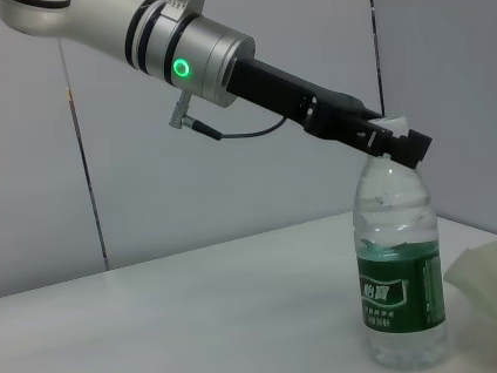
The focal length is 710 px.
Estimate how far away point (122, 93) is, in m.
0.83
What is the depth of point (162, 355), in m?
0.60
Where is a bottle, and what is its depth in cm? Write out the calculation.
Position in the image: (396, 248)
Edges: (389, 160), (407, 368)
Size in pixels = sqrt((407 - 389)^2 + (368 - 160)^2) = 209 px
Physical size: about 14.9 cm
Depth = focal length * physical size / size in pixels = 710 * 14.9 / 209 = 50.6 cm
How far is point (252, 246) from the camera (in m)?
0.88
